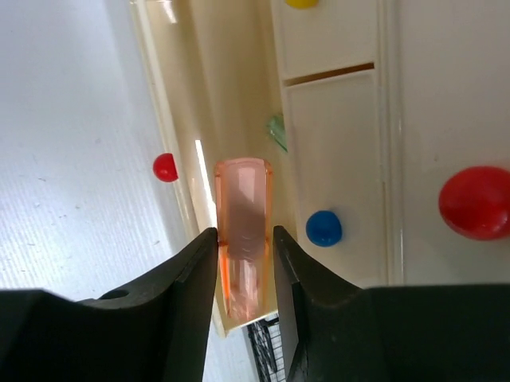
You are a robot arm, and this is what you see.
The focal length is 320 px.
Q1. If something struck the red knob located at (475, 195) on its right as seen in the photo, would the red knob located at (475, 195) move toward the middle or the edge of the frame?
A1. the middle

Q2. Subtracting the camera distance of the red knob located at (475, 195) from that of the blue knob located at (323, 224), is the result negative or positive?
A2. positive

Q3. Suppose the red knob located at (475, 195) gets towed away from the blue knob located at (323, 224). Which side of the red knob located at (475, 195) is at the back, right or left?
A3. left

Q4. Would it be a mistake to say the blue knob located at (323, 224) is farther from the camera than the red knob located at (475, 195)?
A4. no

